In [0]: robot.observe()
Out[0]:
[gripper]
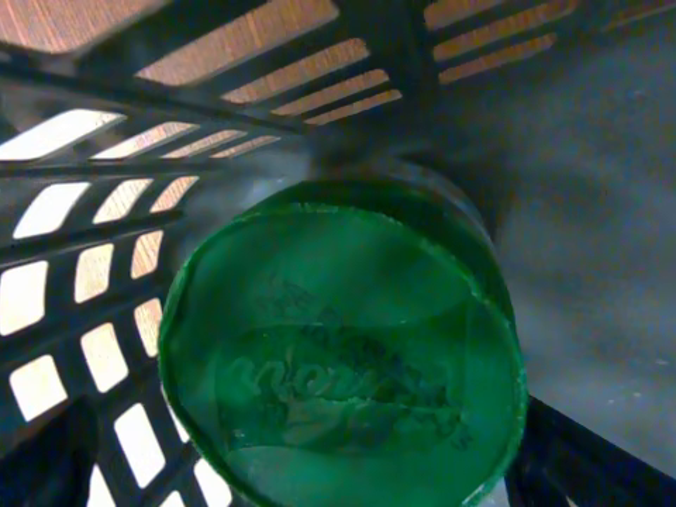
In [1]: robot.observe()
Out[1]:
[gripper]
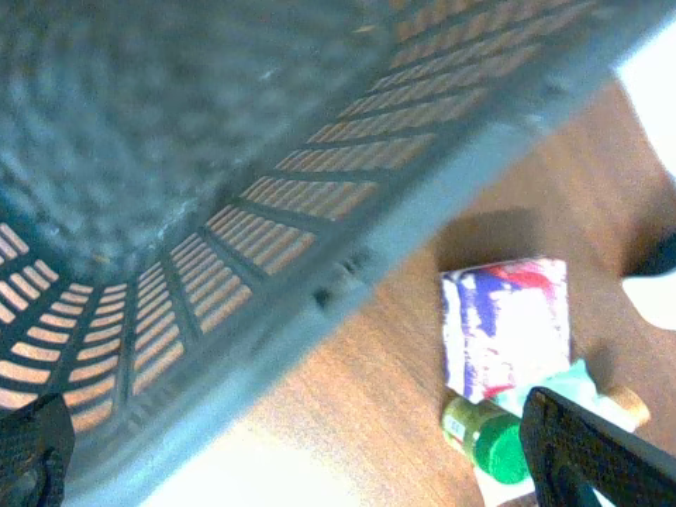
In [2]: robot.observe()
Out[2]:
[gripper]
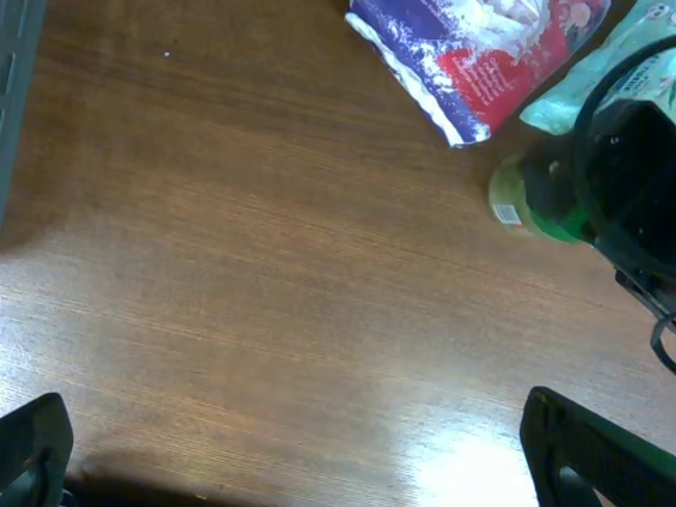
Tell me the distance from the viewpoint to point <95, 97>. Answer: Maybe 32.6 centimetres.
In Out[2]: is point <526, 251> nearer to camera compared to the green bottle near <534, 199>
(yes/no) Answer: No
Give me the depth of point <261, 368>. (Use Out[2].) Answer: Around 36.3 centimetres.
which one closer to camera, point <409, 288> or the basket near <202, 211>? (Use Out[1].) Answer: I'd say the basket near <202, 211>.
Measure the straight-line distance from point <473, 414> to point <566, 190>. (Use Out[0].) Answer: roughly 9.0 centimetres
